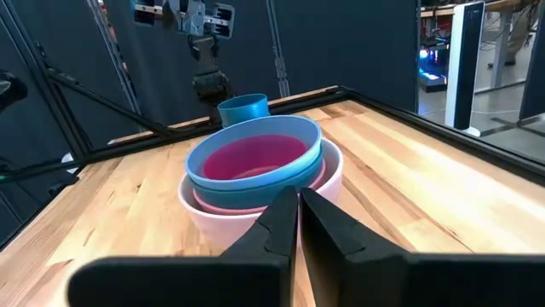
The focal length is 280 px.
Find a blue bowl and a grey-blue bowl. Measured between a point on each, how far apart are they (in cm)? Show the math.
Blue bowl: at (244, 107), depth ≈ 40.0 cm
Grey-blue bowl: at (256, 197), depth ≈ 24.0 cm
Offset in the image plane ≈ 10.8 cm
Depth offset = 40.0 - 24.0 = 16.0 cm
Distance = √(offset in the image plane² + depth offset²) = √(10.8² + 16.0²) = 19.3 cm
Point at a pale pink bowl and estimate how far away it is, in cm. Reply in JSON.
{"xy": [222, 228], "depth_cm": 24.2}
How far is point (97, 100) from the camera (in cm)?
69.8
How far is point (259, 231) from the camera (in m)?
0.069
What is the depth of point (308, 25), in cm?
169.3
